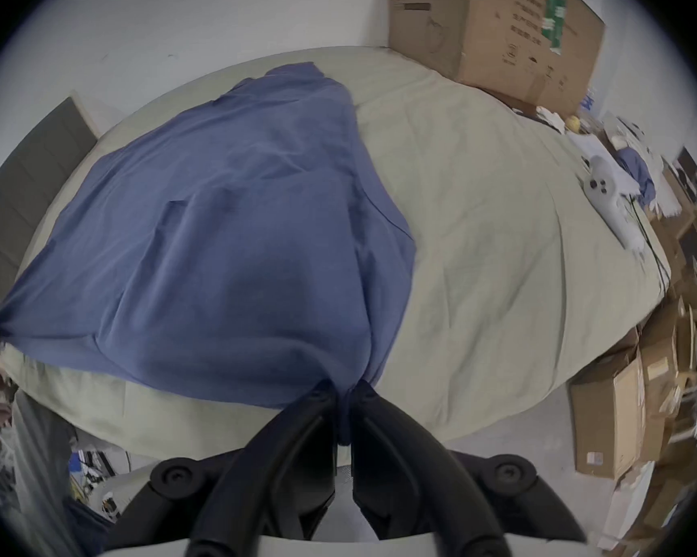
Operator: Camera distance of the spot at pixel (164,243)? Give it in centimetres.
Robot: 15.1 centimetres
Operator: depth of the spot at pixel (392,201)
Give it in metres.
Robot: 0.171 metres
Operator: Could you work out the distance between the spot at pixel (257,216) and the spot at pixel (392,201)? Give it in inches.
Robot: 4.0 inches
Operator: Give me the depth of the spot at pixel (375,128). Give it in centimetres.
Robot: 22.7 centimetres
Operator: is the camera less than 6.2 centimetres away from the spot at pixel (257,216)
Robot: nope
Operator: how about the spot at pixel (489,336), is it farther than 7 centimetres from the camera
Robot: yep
